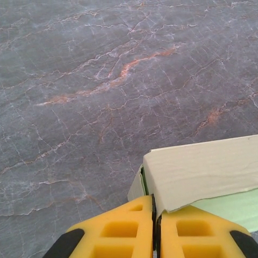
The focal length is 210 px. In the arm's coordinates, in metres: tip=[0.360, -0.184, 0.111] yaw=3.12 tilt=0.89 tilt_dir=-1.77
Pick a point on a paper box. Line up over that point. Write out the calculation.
Paper box: pixel (237, 166)
Going straight down, the gripper lands at: (133, 215)
Error right in the image ≈ 0.034 m
Error up in the image ≈ 0.017 m
Image right, in the arm's axes = (cos(yaw), sin(yaw)) = (cos(3.12), sin(3.12)) = (-1.000, 0.022)
Image up, in the arm's axes = (-sin(yaw), cos(yaw)) = (-0.022, -1.000)
Move = error right · image right + error up · image up = 0.034 · (-1.000, 0.022) + 0.017 · (-0.022, -1.000) = (-0.034, -0.016) m
Target = tip + move = (0.360, -0.184) + (-0.034, -0.016) = (0.326, -0.200) m
Distance to move = √((-0.034)² + (-0.016)²) = 0.038 m
Lined up before moving (within 0.02 m)? 0.038 ≥ 0.02, so no
